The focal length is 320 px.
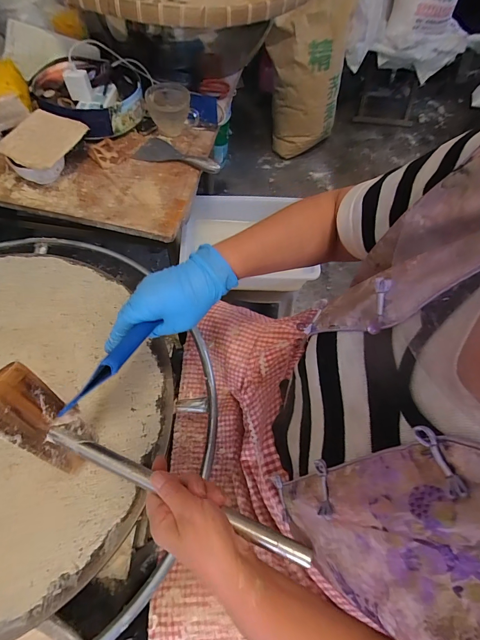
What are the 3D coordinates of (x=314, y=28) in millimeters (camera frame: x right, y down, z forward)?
(281, -1131, 1281)

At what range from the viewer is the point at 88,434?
422 mm

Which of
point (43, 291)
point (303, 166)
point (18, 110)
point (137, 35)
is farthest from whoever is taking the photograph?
point (303, 166)

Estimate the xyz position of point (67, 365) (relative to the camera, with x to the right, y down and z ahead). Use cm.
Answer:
(-28.5, 7.6, 51.1)

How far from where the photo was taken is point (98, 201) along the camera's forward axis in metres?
0.71

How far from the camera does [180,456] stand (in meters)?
0.62

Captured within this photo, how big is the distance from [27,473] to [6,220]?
0.82 meters

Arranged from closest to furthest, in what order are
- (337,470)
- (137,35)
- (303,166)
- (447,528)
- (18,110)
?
(447,528), (337,470), (18,110), (137,35), (303,166)

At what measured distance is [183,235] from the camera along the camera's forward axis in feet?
2.88

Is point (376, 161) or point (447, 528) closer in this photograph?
point (447, 528)

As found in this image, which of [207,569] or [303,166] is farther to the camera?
[303,166]

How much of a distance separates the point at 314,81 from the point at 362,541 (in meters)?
1.61

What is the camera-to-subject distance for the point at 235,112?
1.65 m

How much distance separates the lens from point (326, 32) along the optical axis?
4.291 feet

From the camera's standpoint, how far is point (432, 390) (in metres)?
0.22

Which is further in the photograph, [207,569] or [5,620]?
[5,620]

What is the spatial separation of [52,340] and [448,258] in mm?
557

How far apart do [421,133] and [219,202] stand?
154.8 centimetres

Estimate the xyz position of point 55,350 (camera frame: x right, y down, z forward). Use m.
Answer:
(-0.312, 0.051, 0.522)

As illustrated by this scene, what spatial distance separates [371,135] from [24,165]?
1.75 m

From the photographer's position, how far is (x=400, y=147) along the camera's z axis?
1.80 metres

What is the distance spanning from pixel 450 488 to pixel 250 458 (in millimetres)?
375

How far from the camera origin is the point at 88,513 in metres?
0.42
